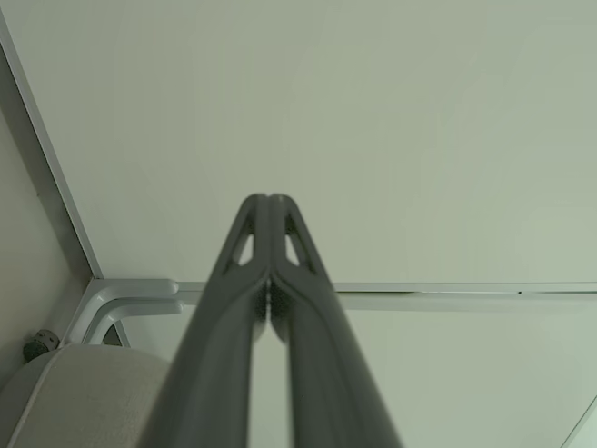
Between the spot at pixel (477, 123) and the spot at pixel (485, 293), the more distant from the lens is the spot at pixel (485, 293).
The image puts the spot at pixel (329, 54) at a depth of 60.5 cm.
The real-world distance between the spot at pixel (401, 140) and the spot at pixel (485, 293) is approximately 38.7 cm.
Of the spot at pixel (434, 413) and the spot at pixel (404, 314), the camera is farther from the spot at pixel (434, 413).
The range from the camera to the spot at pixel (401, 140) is 69.1 cm.
